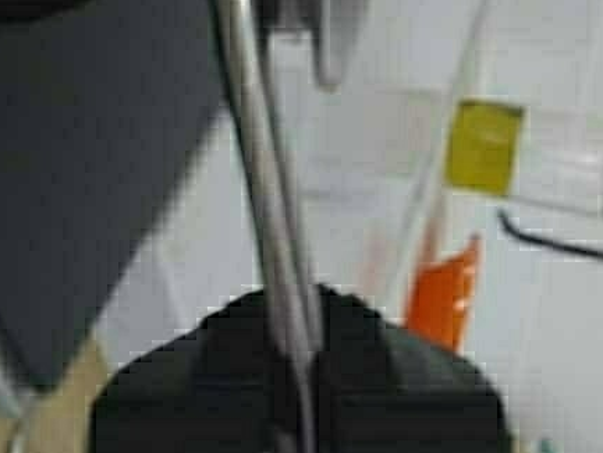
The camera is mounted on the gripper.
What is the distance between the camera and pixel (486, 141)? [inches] Approximately 26.0 inches.
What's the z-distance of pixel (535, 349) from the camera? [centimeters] Approximately 99.9 centimeters.
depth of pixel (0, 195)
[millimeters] Approximately 164 millimeters.
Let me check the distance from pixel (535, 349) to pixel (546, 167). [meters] Approximately 0.400 meters.
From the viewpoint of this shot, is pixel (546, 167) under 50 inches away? Yes.
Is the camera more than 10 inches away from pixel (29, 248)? No.
